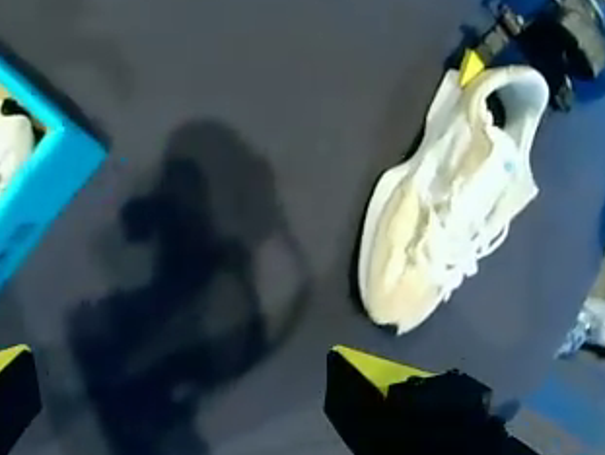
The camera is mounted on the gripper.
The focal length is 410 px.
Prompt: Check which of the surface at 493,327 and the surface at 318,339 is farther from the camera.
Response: The surface at 493,327

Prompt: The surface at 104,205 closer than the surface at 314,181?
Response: Yes

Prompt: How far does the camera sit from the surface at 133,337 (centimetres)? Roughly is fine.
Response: 35 centimeters

